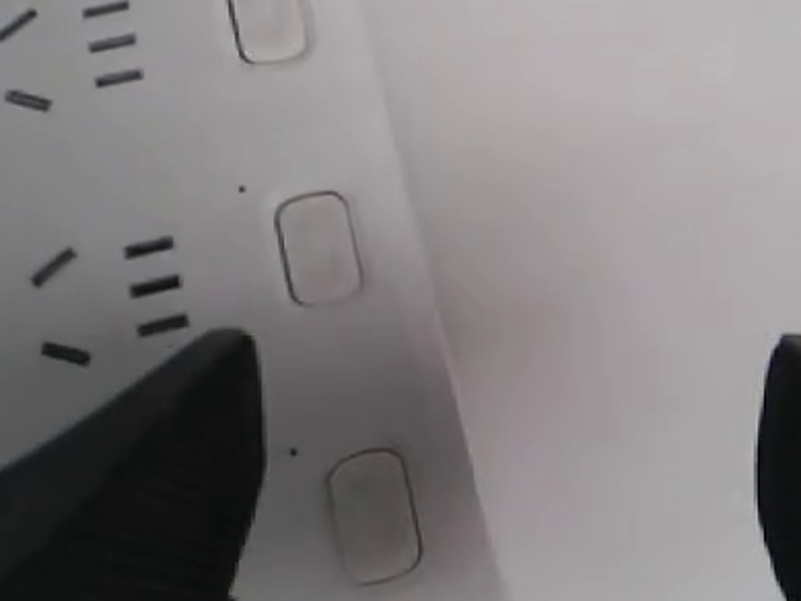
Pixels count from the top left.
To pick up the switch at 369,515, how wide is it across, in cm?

1.2 centimeters.

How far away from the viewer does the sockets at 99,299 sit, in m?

0.154 meters.

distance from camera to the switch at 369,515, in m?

0.148 meters.

